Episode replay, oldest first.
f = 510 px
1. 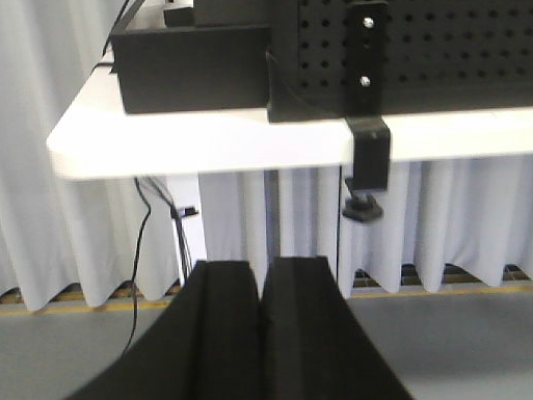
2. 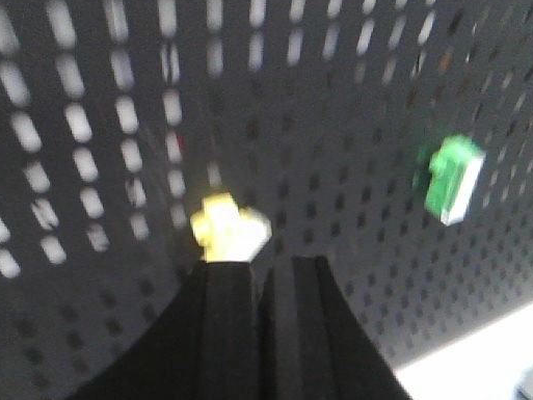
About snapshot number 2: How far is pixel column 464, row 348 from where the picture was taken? about 39.1 cm
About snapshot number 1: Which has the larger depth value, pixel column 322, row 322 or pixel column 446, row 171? pixel column 446, row 171
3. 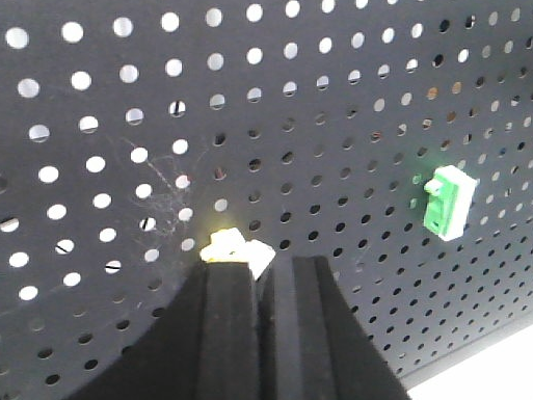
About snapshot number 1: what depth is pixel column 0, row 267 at about 139.3 cm
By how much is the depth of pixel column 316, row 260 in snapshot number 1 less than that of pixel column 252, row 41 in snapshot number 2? 6.4 cm
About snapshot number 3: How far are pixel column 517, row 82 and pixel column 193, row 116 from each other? about 18.3 cm
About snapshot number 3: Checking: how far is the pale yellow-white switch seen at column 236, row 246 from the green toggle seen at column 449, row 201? about 11.3 cm
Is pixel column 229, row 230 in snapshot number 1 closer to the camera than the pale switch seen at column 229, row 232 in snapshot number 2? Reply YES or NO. NO
